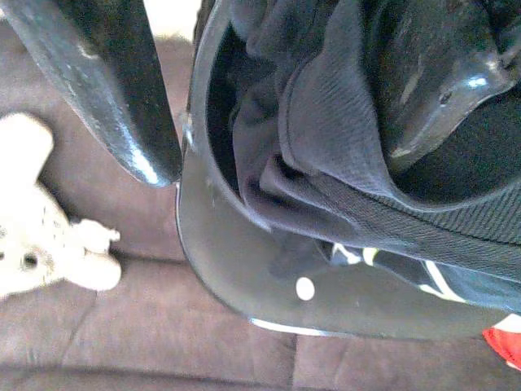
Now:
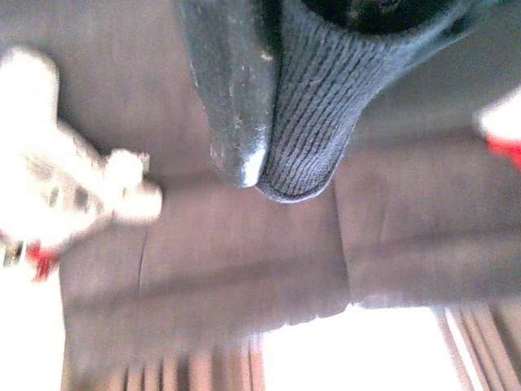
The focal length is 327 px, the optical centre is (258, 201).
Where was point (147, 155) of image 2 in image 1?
[118, 233]
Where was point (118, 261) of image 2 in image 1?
[48, 331]
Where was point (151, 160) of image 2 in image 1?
[121, 237]
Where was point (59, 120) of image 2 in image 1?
[37, 182]
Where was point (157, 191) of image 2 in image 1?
[117, 268]
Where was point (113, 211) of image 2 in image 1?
[63, 277]
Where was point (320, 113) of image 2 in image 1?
moved
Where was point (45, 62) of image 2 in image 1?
[44, 132]
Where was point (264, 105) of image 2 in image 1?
moved
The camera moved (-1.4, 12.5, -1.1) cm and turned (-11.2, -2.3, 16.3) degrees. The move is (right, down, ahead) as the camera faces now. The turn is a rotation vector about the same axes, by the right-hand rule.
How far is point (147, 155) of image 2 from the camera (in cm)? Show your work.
In image 1: (118, 233)
Lens distortion: small
Without the rotation = (118, 233) rotated by (11.2, 2.3, -16.3) degrees = (140, 205)
Parallax in y = 205 − 155 = 50 px
Pixels from centre = 205 − 201 = 4 px
Depth = (focal length × move down − pixels from centre × move ahead) ÷ parallax = (327 × 12.5 − 4 × (-1.1)) ÷ 50 = (4087.5 − (-4.4)) ÷ 50 = 4091.9 ÷ 50 = 81.8 cm
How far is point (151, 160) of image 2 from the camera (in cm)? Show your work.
In image 1: (121, 237)
Lens distortion: small
Without the rotation = (121, 237) rotated by (11.2, 2.3, -16.3) degrees = (144, 208)
Parallax in y = 208 − 160 = 48 px
Pixels from centre = 208 − 201 = 7 px
Depth = (focal length × move down − pixels from centre × move ahead) ÷ parallax = (327 × 12.5 − 7 × (-1.1)) ÷ 48 = (4087.5 − (-7.7)) ÷ 48 = 4095.2 ÷ 48 = 85.3 cm
